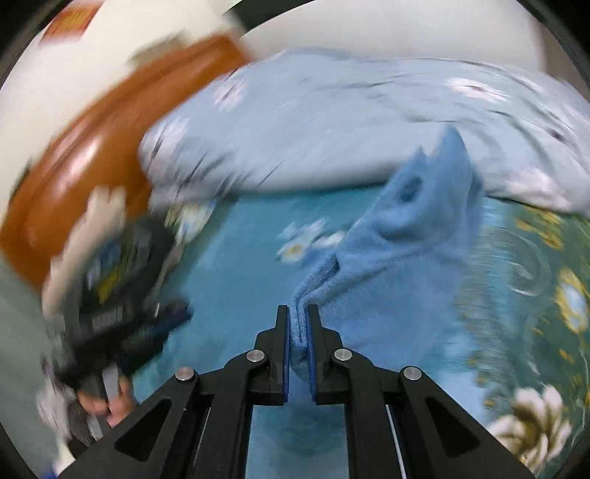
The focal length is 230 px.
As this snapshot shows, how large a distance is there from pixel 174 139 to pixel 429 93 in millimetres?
812

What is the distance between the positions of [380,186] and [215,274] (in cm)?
35.4

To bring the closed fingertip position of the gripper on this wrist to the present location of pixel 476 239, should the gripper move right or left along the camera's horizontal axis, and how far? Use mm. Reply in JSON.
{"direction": "right", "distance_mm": 236}

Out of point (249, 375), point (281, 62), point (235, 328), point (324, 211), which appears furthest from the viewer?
point (281, 62)

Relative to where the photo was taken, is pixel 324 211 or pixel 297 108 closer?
pixel 324 211

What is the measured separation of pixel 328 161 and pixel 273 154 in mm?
166

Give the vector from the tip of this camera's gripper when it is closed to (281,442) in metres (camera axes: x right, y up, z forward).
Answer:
(-0.017, -0.188, 0.072)

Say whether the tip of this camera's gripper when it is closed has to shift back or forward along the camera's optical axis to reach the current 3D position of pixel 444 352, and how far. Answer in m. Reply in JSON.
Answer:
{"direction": "forward", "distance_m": 0.054}

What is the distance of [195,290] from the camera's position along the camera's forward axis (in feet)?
1.432

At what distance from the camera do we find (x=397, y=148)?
0.319m

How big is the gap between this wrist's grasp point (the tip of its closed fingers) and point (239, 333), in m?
0.231

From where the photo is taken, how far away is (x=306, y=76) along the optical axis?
80.1cm

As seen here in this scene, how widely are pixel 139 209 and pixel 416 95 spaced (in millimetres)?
1061

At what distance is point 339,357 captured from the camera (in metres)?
0.081

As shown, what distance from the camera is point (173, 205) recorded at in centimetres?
69.7

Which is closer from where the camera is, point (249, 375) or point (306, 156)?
point (249, 375)

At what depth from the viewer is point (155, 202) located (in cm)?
73.1

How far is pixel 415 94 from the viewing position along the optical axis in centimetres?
44.5

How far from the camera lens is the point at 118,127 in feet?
2.032

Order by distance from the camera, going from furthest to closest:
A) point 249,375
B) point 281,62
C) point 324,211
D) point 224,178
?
point 281,62
point 224,178
point 324,211
point 249,375

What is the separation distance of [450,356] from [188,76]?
4.555ft

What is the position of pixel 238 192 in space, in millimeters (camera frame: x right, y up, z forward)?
(-136, 152, 534)

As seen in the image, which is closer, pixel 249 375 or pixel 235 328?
pixel 249 375

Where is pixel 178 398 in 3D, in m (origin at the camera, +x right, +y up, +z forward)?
(-0.038, -0.047, 0.056)

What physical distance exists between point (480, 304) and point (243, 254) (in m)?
0.395

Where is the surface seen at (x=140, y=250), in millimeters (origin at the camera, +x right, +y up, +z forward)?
(-357, 10, 440)

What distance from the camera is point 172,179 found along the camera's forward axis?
0.649 metres
